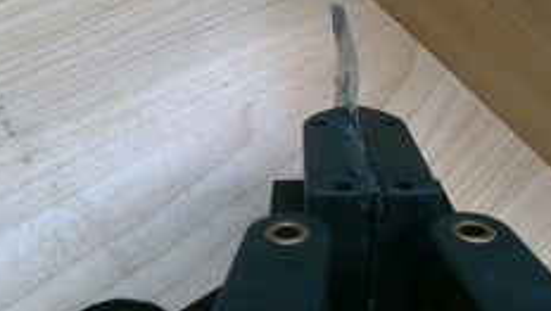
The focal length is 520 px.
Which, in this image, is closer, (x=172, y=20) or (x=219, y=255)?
(x=219, y=255)

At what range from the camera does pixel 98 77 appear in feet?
0.59

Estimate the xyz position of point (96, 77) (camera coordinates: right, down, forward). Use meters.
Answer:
(-0.060, -0.026, 0.179)

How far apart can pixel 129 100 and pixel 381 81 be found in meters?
0.09

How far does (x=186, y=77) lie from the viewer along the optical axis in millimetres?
186

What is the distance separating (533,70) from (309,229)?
13.9 centimetres

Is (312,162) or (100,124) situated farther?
(100,124)

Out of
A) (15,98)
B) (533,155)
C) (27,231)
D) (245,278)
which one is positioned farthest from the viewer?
(533,155)

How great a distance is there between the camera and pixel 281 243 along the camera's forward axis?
0.255 ft

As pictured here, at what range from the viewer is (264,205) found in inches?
6.53

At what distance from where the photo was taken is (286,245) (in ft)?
0.25

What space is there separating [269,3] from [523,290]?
6.75 inches

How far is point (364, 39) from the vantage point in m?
0.21

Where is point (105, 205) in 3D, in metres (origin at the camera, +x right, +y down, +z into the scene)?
(-0.050, 0.015, 0.157)

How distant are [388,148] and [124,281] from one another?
3.39 inches

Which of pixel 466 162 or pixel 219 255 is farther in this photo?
pixel 466 162

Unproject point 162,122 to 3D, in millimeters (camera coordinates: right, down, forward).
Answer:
(-37, -11, 175)

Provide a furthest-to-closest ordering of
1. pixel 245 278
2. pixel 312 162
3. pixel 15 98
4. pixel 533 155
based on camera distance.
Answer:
pixel 533 155 → pixel 15 98 → pixel 312 162 → pixel 245 278

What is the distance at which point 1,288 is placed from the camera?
14.1 cm

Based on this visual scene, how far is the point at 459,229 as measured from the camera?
0.08 m

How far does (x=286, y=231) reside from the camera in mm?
83

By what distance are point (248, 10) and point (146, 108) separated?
6.1 centimetres

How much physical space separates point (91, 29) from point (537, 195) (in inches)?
6.86
